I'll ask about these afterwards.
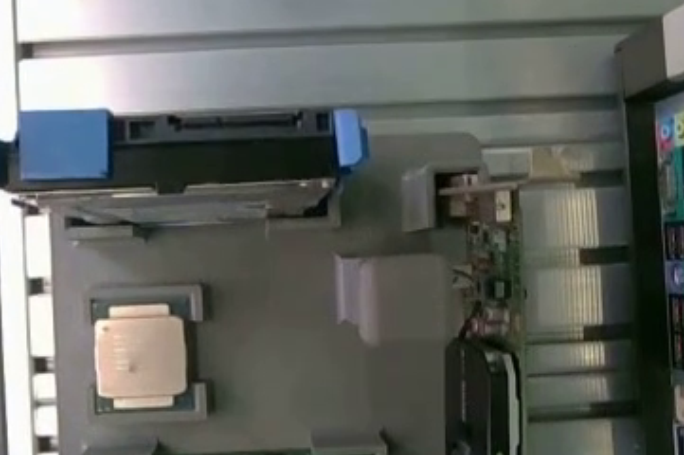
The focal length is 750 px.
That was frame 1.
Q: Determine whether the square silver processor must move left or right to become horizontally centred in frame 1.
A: Right.
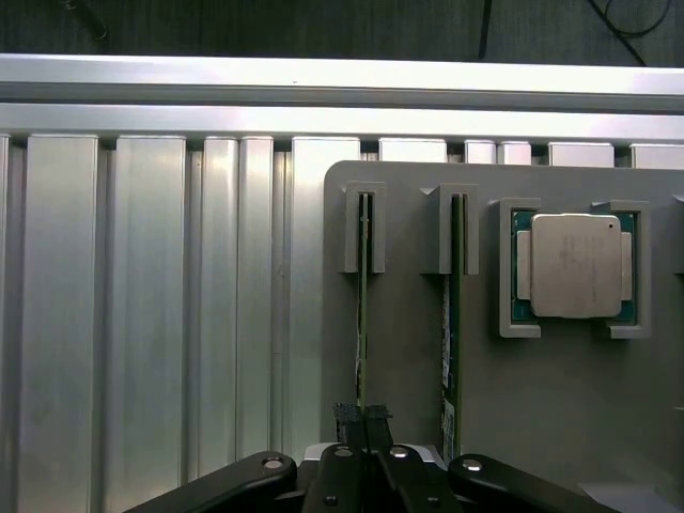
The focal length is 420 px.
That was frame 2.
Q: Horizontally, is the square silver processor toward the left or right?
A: Right.
